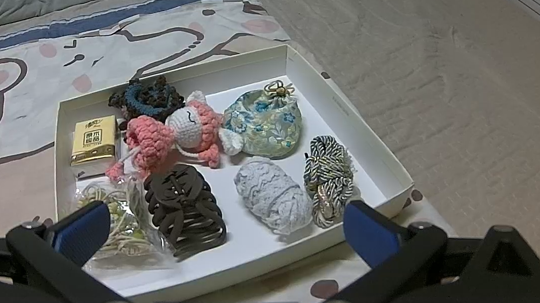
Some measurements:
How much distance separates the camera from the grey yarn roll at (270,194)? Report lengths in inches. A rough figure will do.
about 13 in
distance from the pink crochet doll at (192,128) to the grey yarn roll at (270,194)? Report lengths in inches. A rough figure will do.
about 4 in
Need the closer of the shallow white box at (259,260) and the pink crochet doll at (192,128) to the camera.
the shallow white box
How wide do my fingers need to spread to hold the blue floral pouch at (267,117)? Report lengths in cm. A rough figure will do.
about 7 cm
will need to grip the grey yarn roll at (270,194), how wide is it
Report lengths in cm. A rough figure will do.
about 5 cm
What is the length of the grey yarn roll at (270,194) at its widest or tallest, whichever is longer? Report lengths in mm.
about 81 mm
